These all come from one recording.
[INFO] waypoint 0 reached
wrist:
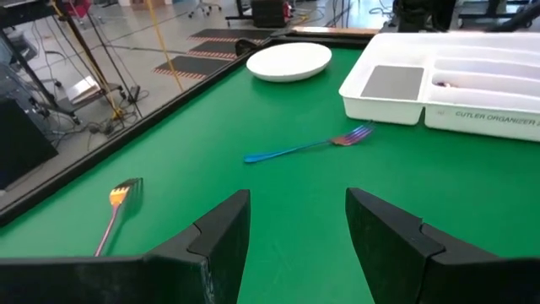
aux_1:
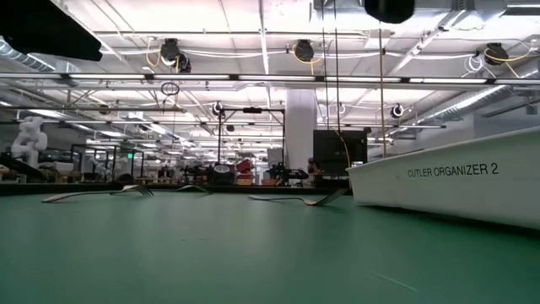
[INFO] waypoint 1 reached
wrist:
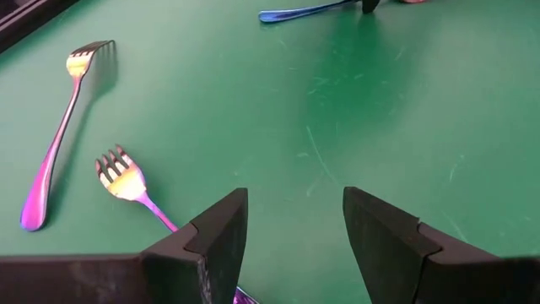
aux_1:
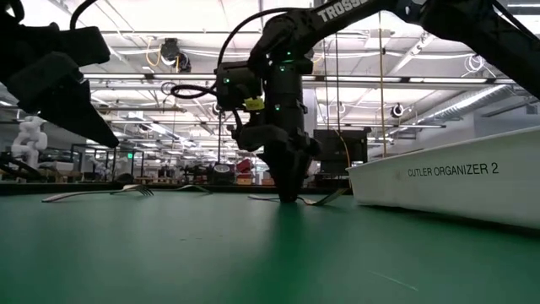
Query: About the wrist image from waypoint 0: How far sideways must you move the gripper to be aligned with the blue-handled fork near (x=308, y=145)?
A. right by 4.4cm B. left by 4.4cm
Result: A
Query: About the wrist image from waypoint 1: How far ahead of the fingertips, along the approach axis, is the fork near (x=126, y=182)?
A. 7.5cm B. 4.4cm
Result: A
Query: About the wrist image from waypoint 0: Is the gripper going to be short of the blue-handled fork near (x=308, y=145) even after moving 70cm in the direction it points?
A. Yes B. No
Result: B
